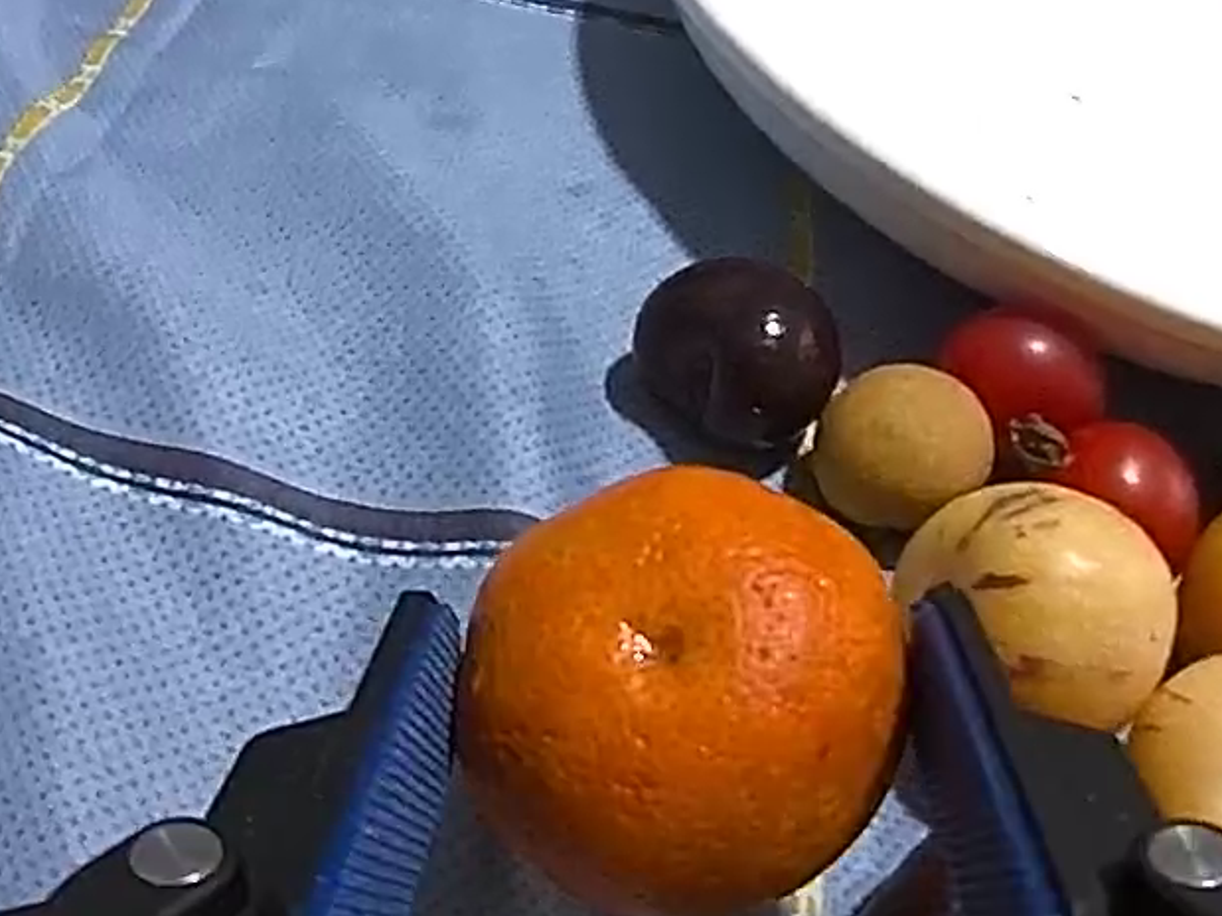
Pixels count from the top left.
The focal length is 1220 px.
Which way would a fan aimed from the pale yellow fruit at pixel (1074,597) at the dark purple fruit at pixel (735,348) push the air, right or left as seen by the camera? Answer in JSON.
=> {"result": "left"}
In the camera image, which way should you not move to go from the dark purple fruit at pixel (735,348) toward the pale yellow fruit at pixel (1074,597), left or right? Answer in JSON.
=> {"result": "left"}
Once the picture is rotated 180 degrees, which would have the larger top-origin y pixel value, the dark purple fruit at pixel (735,348) or the pale yellow fruit at pixel (1074,597)? Answer in JSON.
=> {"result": "the dark purple fruit"}
With sorted(objs, key=lambda o: -o.x), would the white plate at pixel (1053,72) appear after or before a detection at the image's centre column? Answer in JSON.
=> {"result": "before"}
If the robot must leave behind whichever item appears nearer the top of the photo, which of the dark purple fruit at pixel (735,348) or the pale yellow fruit at pixel (1074,597) does it take? Answer in JSON.
=> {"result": "the pale yellow fruit"}
